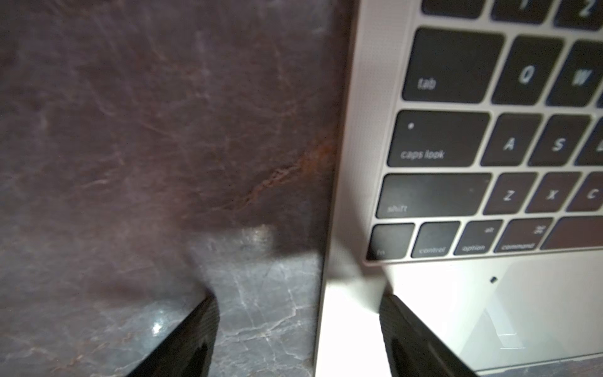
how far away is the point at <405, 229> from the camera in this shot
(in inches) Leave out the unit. 3.1
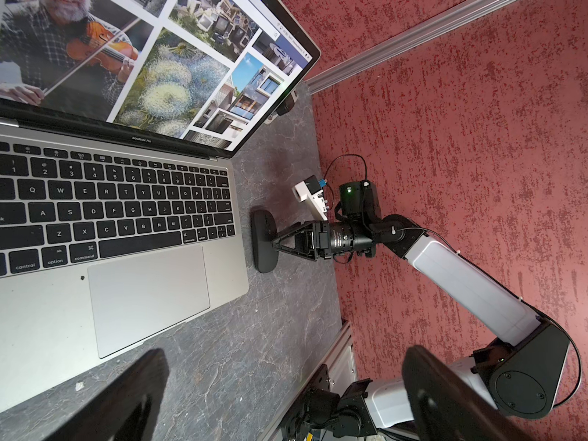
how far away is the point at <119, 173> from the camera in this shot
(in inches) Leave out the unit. 10.5
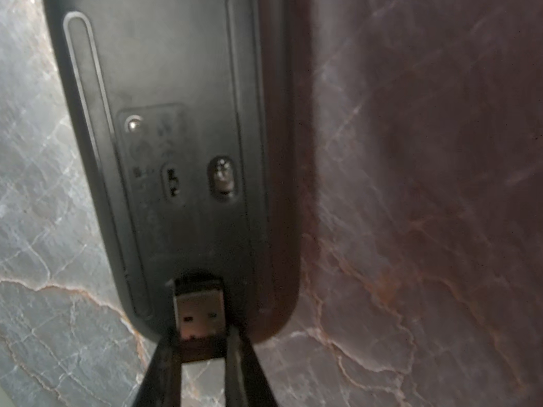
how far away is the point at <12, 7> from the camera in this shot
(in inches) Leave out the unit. 3.0
